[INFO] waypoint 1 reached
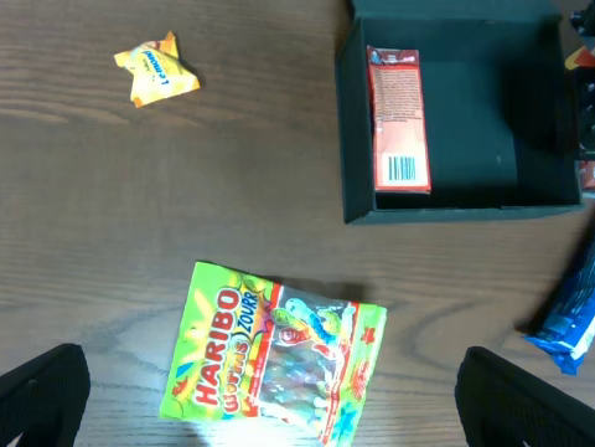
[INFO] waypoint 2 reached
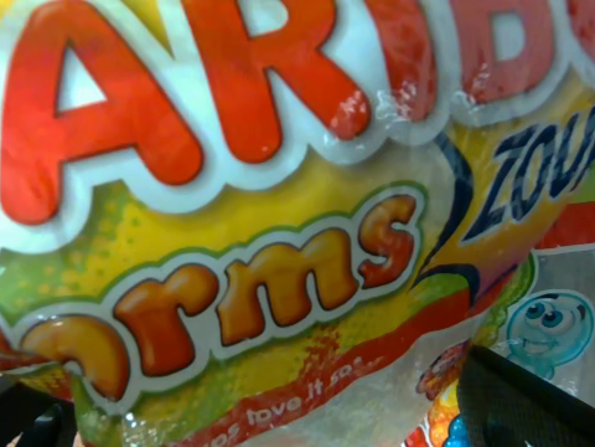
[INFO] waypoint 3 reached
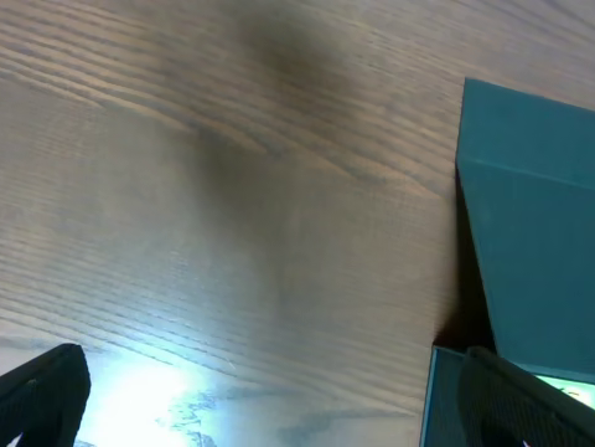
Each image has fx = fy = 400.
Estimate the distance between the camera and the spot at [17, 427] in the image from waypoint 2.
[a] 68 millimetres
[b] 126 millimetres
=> a
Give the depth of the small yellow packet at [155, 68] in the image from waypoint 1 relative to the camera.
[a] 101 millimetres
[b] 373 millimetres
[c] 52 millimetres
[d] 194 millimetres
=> b
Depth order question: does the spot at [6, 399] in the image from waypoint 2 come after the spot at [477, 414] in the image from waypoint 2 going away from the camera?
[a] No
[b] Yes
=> a
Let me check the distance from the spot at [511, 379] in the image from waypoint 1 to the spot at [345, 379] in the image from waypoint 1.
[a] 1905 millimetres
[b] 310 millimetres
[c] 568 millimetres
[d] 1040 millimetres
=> b
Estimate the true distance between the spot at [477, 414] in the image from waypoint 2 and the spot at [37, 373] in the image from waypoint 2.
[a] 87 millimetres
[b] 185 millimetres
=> a
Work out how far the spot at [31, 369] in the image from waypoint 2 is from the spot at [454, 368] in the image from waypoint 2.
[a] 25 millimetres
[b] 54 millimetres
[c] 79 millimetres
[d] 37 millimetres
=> c
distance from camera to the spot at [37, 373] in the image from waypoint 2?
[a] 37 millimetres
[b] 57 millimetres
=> b
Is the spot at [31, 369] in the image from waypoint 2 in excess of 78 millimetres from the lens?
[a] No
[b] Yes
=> a
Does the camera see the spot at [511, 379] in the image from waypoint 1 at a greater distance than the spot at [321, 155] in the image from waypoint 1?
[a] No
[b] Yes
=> a
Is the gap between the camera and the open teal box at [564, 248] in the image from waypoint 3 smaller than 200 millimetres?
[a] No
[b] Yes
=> a
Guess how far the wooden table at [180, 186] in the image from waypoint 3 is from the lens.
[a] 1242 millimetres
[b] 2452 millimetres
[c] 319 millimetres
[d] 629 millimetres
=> c
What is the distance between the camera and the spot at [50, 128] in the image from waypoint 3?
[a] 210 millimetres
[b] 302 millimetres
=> b
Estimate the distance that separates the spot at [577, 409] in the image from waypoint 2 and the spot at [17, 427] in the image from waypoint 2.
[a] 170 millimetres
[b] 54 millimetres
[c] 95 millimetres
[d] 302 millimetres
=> c
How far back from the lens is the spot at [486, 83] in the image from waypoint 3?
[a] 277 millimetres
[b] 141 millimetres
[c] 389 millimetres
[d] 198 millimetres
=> c
